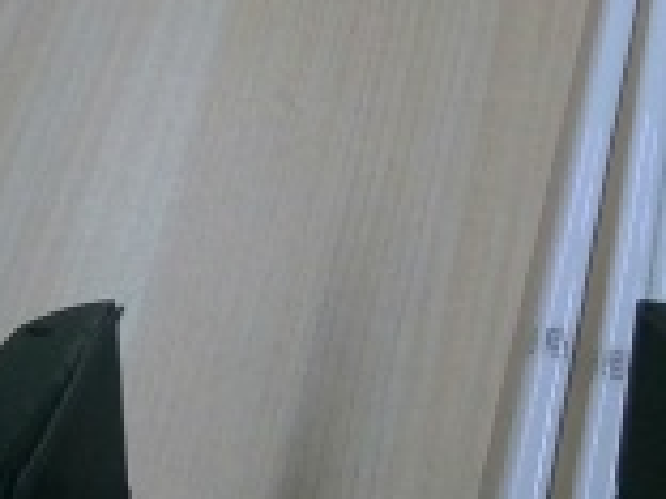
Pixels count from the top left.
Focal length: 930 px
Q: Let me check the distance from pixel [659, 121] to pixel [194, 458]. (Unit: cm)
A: 10.8
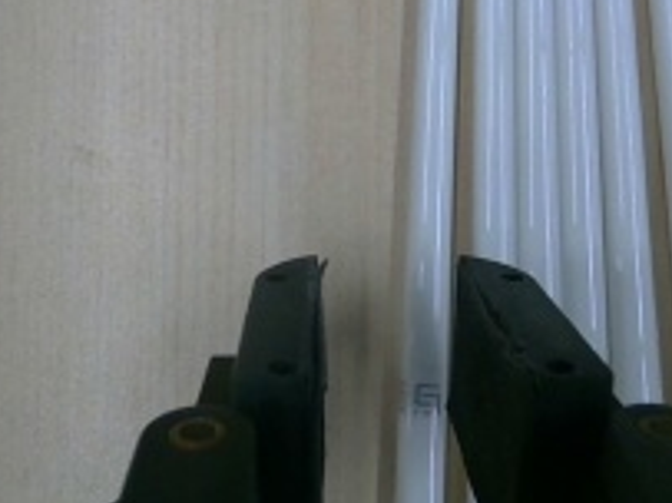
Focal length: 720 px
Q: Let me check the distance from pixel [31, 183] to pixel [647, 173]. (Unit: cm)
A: 10.6
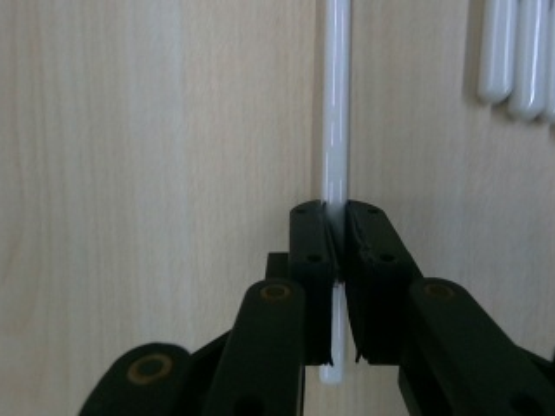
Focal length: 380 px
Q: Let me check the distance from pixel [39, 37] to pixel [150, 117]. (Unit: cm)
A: 3.6
